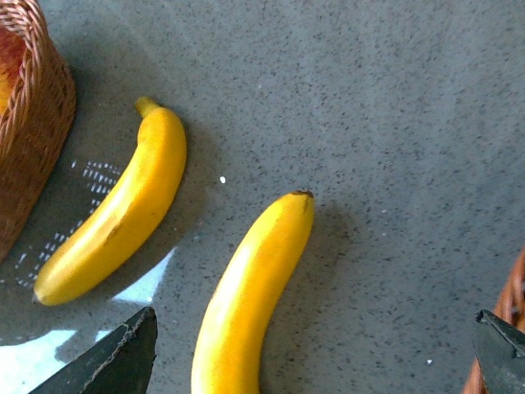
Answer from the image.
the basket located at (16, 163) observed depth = 299mm
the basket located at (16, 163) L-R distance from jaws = Left 220mm
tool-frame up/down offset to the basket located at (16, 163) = Down 31mm
